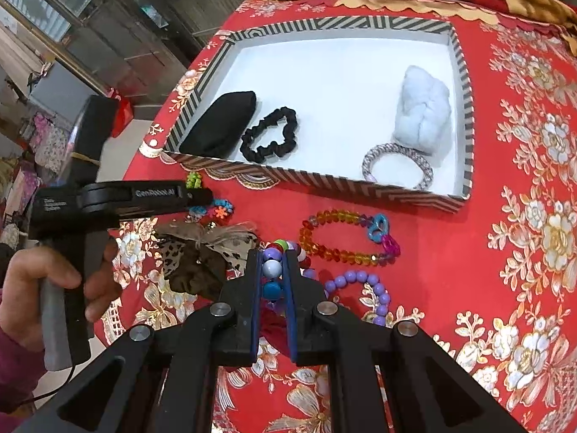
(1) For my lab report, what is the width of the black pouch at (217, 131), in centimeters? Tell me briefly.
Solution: For the black pouch at (217, 131), the width is 5.0 centimeters.
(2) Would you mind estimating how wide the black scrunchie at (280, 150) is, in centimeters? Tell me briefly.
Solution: The black scrunchie at (280, 150) measures 6.7 centimeters across.
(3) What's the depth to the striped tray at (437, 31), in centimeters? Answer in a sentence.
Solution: From where the picture was taken, the striped tray at (437, 31) is about 22.0 centimeters away.
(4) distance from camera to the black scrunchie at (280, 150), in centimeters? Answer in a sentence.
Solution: Relative to the camera, the black scrunchie at (280, 150) sits at a depth of 26.0 centimeters.
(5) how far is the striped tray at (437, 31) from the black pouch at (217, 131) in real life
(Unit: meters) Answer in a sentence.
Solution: Measured point to point, the black pouch at (217, 131) and the striped tray at (437, 31) are 0.295 meters apart.
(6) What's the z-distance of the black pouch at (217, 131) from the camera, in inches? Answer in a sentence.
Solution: Looking through the camera, the black pouch at (217, 131) is about 10.8 inches away.
